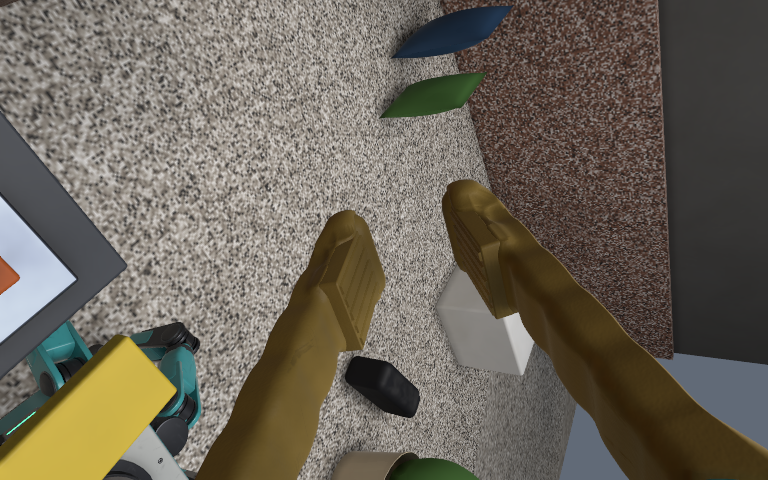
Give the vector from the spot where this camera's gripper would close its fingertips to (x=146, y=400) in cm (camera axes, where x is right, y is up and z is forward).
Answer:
(-13.1, -8.3, 8.2)

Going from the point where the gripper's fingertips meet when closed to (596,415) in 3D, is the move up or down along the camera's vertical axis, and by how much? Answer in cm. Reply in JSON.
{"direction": "down", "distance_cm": 3.5}

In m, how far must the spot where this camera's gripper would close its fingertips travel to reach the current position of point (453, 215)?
0.023

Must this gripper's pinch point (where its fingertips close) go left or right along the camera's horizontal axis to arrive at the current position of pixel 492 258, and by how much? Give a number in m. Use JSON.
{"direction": "right", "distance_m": 0.019}

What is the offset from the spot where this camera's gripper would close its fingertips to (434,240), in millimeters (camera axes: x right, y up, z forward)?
(231, -3, 2226)

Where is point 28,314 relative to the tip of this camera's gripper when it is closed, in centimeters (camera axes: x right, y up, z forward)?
(-16.3, -3.3, 4.0)

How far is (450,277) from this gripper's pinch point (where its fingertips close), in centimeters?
238.2

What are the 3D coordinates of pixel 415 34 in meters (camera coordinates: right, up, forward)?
(0.127, 0.829, 2.034)

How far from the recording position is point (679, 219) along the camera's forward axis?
263.1 cm

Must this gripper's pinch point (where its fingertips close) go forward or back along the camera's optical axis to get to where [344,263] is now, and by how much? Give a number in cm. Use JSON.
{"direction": "back", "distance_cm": 2.8}

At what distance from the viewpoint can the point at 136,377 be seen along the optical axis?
0.831ft

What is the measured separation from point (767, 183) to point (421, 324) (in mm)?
1720

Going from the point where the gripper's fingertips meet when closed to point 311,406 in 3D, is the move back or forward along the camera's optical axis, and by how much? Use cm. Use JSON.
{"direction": "back", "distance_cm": 5.4}

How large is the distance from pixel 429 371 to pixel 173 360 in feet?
5.379

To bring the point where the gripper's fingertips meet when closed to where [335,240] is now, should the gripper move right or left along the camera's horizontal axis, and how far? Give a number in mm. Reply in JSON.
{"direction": "left", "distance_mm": 25}

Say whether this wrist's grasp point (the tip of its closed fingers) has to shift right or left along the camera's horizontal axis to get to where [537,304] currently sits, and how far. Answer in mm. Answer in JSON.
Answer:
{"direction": "right", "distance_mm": 26}

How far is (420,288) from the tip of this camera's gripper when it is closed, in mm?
2142

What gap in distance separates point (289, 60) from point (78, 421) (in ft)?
4.922

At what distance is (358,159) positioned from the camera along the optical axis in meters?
1.887

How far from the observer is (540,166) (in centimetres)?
272.6
